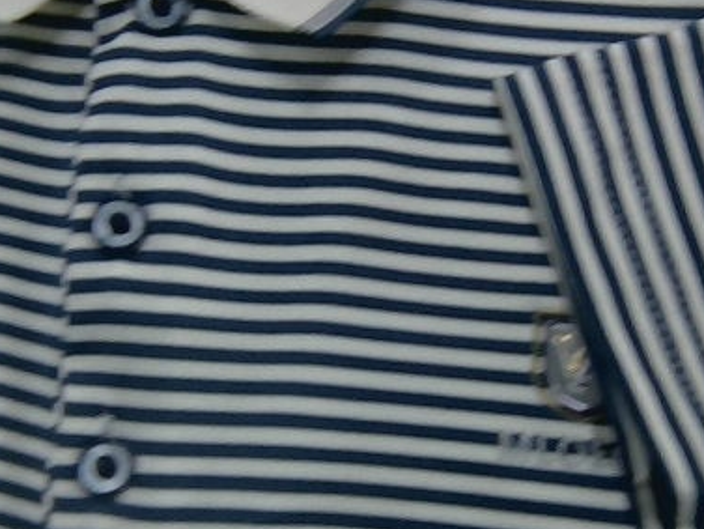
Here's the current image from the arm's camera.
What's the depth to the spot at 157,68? About 19.1 centimetres from the camera.
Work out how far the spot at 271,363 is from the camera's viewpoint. Its depth is about 16.9 centimetres.
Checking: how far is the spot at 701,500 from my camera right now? It's about 14.7 centimetres away.
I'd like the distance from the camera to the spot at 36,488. Somewhere near 16.9 centimetres.
